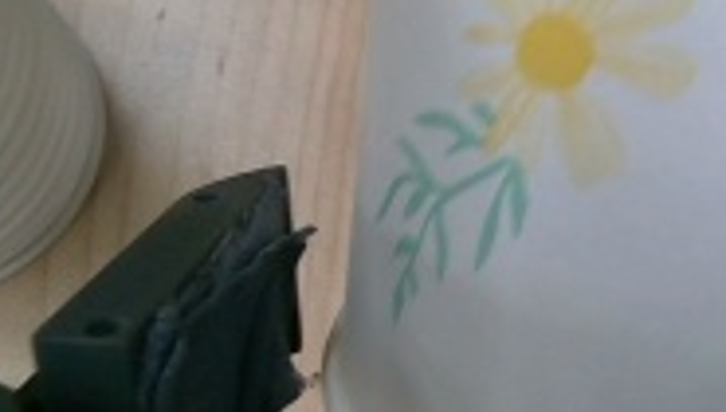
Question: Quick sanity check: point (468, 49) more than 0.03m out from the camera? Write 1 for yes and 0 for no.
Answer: 1

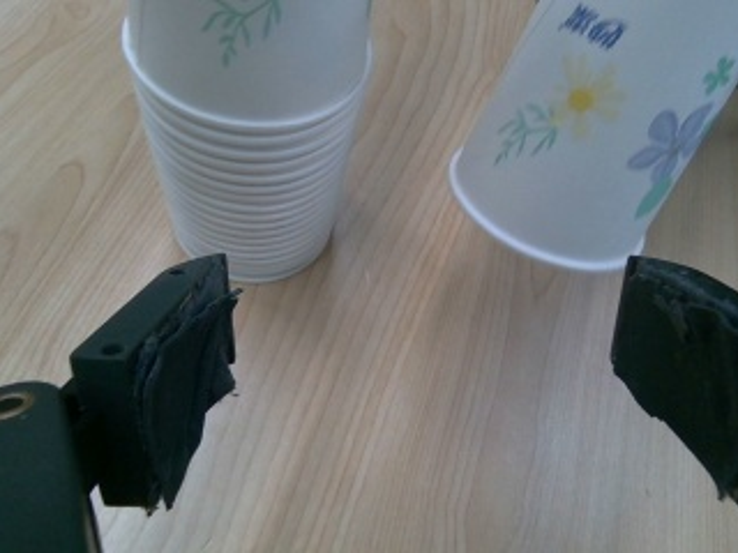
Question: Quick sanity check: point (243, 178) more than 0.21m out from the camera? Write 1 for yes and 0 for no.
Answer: 0

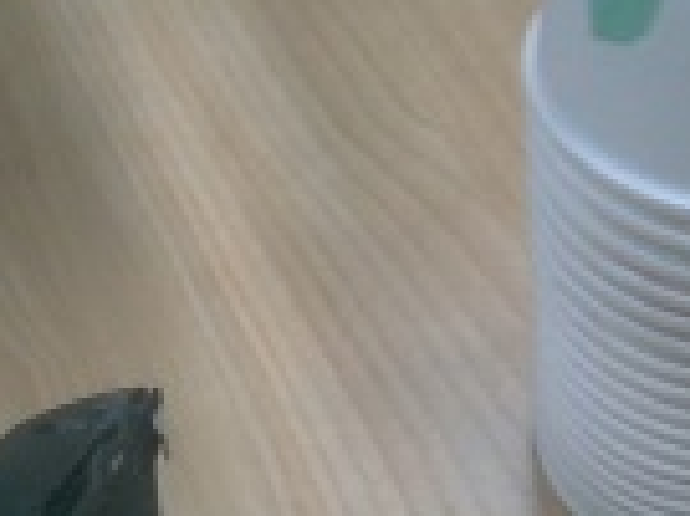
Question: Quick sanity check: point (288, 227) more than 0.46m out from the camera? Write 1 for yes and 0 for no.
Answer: 0

